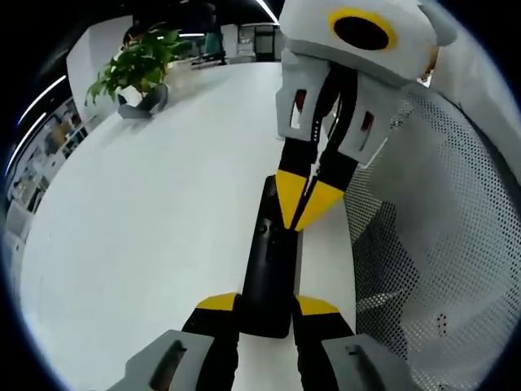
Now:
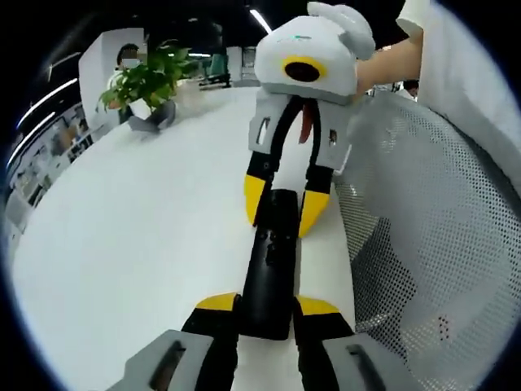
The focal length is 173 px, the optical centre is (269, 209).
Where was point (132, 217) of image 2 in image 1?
[128, 215]
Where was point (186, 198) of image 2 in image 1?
[181, 190]
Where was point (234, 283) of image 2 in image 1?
[234, 281]
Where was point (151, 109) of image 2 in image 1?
[142, 95]
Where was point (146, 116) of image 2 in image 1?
[136, 103]
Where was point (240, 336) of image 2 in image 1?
[241, 334]
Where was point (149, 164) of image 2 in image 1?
[142, 154]
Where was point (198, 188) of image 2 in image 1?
[193, 178]
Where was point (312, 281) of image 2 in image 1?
[313, 279]
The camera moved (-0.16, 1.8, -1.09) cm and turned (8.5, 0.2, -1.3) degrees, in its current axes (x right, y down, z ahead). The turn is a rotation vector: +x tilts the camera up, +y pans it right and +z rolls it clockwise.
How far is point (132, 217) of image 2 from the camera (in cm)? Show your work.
Same point in image 1: (128, 215)
Lens distortion: too large to triangulate
Estimated depth ≈ 18.1 cm
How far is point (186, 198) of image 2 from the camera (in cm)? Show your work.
Same point in image 1: (181, 190)
Lens distortion: too large to triangulate
Estimated depth ≈ 20.8 cm
